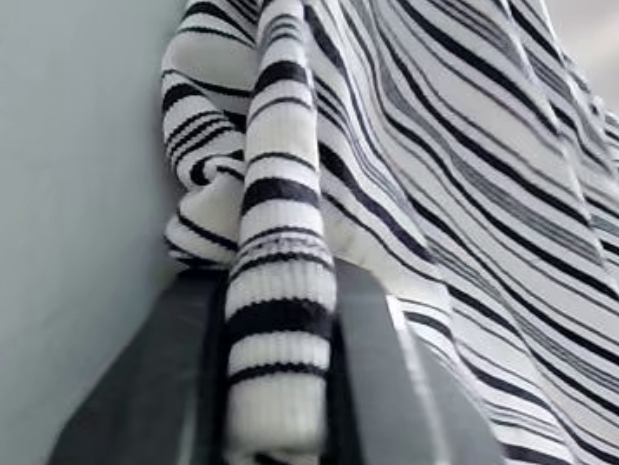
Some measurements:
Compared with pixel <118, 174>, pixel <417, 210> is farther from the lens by 48 mm.
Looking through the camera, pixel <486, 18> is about 149 mm away.
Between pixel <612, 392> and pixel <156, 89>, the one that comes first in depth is pixel <156, 89>.
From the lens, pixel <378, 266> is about 111 mm away.
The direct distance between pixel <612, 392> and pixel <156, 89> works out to 161 mm.
